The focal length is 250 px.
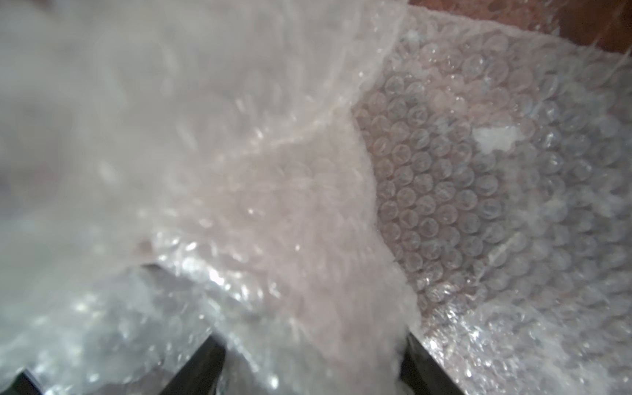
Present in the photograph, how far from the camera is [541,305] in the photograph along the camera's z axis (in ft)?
0.407

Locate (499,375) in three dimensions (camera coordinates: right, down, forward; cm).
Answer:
(9.4, 8.5, 13.1)

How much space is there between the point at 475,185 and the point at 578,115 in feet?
0.162

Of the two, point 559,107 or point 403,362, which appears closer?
point 403,362

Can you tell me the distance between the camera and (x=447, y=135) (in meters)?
0.127

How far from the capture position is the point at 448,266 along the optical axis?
13.2 centimetres

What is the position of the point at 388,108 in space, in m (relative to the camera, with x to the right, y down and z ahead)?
(0.038, -0.044, 0.132)

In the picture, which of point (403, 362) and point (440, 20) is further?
point (440, 20)

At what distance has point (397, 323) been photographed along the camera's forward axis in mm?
92

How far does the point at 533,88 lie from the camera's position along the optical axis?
0.117m

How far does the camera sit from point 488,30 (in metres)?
0.119

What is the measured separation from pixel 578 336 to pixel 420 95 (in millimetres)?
131

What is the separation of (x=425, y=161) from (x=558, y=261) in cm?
7.4

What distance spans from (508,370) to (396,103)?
0.140 metres

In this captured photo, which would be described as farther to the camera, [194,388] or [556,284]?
[556,284]

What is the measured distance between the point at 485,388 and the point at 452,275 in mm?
58

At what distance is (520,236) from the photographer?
124mm

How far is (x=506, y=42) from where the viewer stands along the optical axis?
0.388 feet

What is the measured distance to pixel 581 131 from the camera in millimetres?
115

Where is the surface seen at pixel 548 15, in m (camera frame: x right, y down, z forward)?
(0.105, -0.076, 0.114)

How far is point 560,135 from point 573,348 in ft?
0.309
